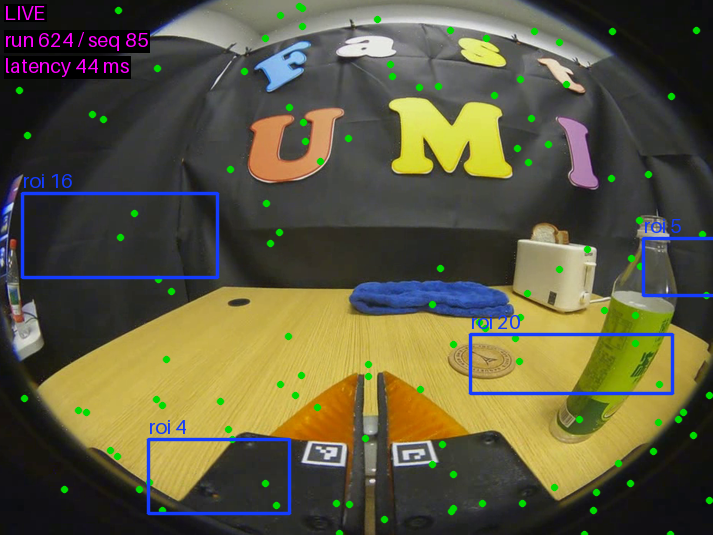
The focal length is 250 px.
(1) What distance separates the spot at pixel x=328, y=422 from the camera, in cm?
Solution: 8.7
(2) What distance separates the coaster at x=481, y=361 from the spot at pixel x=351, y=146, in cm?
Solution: 63.7
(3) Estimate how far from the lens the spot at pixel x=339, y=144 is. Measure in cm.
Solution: 60.8
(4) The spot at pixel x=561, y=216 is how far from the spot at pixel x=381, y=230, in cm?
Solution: 51.6
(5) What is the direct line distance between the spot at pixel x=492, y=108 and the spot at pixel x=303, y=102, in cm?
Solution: 59.2
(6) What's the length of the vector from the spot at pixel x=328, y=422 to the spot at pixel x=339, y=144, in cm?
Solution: 70.0
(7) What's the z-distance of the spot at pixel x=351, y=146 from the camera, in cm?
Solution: 60.2
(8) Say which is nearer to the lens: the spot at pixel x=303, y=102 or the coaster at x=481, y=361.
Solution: coaster at x=481, y=361
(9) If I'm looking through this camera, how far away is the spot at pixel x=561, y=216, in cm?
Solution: 49.4
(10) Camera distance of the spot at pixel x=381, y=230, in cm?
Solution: 59.0
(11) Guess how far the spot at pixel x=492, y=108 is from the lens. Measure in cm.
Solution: 49.9
